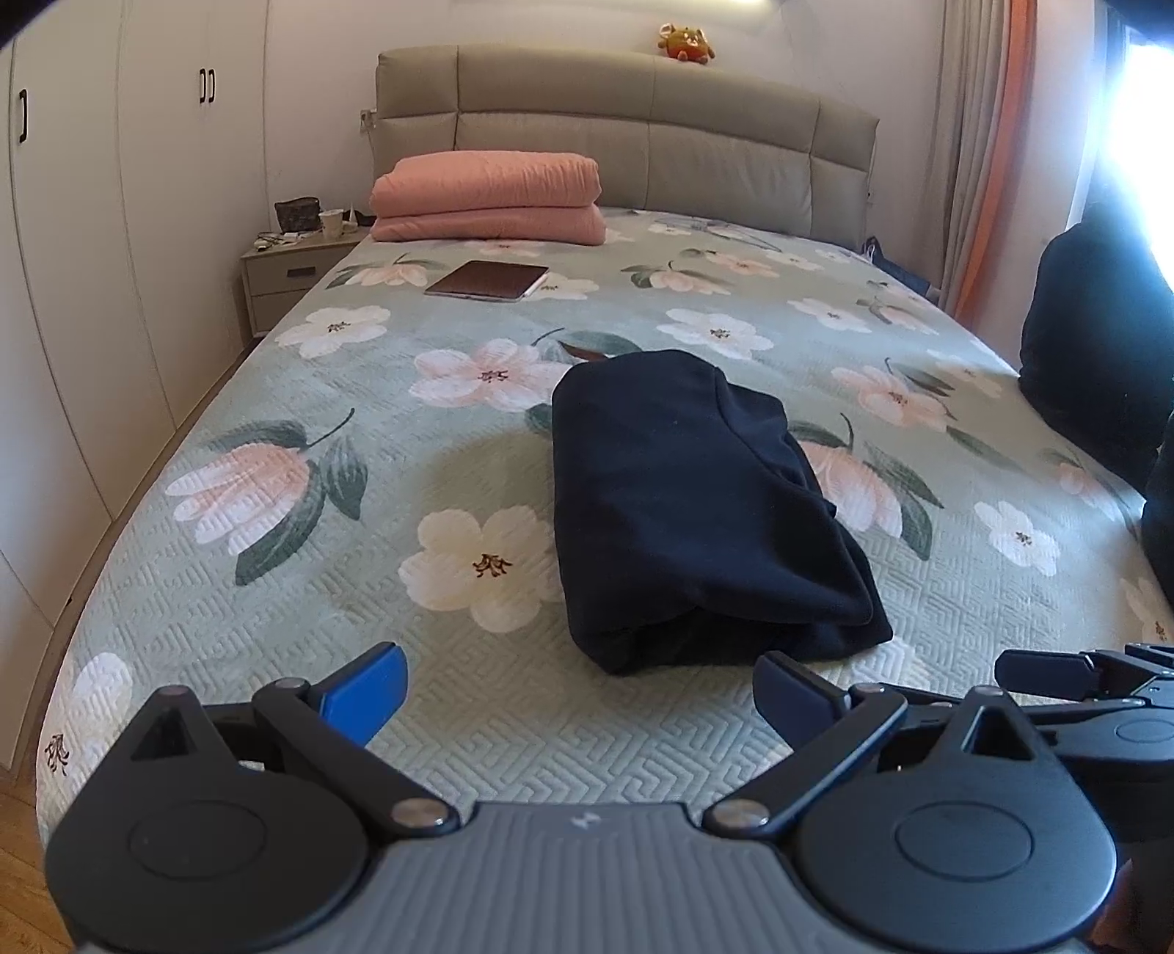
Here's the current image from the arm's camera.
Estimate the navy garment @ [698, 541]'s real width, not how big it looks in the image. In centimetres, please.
I'd say 18.8 centimetres.
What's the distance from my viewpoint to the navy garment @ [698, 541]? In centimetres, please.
The navy garment @ [698, 541] sits about 32.7 centimetres away.
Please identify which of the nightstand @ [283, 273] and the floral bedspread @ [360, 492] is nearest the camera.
Looks like the floral bedspread.
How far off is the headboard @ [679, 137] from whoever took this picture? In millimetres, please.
It's about 1606 millimetres away.
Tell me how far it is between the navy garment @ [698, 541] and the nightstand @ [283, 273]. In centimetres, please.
Looks like 194.7 centimetres.
